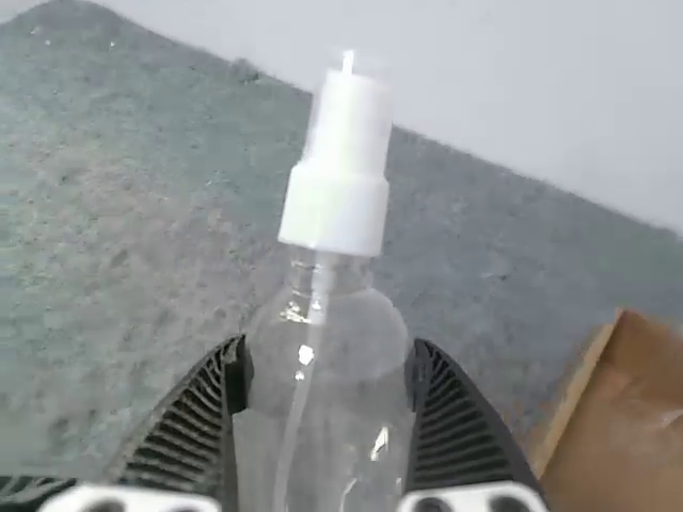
The depth of the spot at [623, 424] is 0.353 m.
Checking the spot at [421, 195] against the spot at [353, 363], the one with less depth is the spot at [353, 363].
Between the spot at [390, 321] and the spot at [408, 265], the one more in the foreground is the spot at [390, 321].
The distance of the spot at [421, 195] from the spot at [408, 265] is about 0.089 m.
Seen from the camera, the spot at [385, 395] lies at a depth of 0.127 m.
The photo places the spot at [607, 159] at a depth of 0.481 m.
